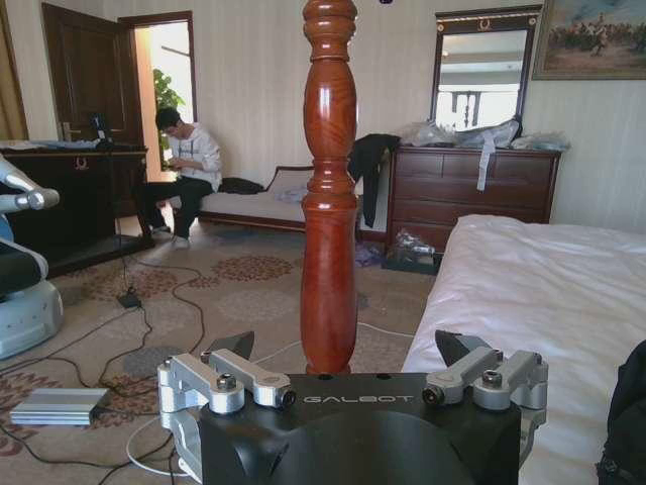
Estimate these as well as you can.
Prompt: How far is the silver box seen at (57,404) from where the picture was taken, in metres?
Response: The silver box seen at (57,404) sits about 1.307 metres away.

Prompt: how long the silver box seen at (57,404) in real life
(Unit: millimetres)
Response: close to 254 millimetres

